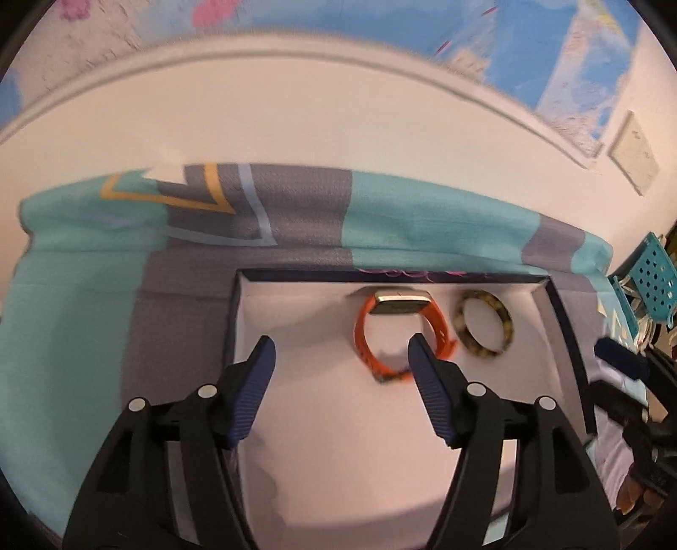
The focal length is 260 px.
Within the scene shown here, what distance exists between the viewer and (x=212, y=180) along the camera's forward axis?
7.25 inches

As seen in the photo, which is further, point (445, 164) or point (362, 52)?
point (445, 164)

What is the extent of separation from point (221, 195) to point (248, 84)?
0.094 m

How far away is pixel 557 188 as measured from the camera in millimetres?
237

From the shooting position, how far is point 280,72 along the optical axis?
140 mm

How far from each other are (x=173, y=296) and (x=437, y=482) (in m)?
0.223

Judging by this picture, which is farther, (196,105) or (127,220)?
(127,220)

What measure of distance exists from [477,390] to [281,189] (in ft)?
0.631

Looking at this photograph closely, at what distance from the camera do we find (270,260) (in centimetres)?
19.1

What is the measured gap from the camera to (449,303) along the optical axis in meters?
0.198

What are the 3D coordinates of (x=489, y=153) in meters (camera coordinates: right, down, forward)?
(0.145, -0.116, 0.204)

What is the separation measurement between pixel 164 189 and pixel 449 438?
9.86 inches

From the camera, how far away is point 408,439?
0.450 ft

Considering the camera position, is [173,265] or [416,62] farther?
[173,265]

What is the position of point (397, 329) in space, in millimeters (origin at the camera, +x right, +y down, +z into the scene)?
(41, 41, 181)

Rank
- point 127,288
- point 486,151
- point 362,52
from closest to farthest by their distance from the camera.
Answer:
1. point 362,52
2. point 127,288
3. point 486,151

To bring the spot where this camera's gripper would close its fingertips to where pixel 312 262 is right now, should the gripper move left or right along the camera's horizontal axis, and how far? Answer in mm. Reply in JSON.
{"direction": "left", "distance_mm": 20}

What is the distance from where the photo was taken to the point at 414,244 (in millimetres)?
261

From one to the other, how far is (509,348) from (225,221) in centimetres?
28.0

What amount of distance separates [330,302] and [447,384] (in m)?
0.113

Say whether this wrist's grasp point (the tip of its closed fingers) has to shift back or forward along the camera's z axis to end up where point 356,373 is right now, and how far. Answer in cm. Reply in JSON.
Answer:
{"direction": "forward", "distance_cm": 2.7}

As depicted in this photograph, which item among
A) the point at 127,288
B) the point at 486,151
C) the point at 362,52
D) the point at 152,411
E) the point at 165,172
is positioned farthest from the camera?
the point at 486,151

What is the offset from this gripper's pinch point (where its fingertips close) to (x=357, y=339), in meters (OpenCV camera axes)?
(0.011, 0.007, 0.030)

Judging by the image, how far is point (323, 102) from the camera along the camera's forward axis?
16.4cm

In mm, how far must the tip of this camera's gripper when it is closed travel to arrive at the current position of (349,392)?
45

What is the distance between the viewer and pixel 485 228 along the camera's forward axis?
0.257 m

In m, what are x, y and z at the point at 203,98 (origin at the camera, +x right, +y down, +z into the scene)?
(-0.103, -0.131, 0.143)
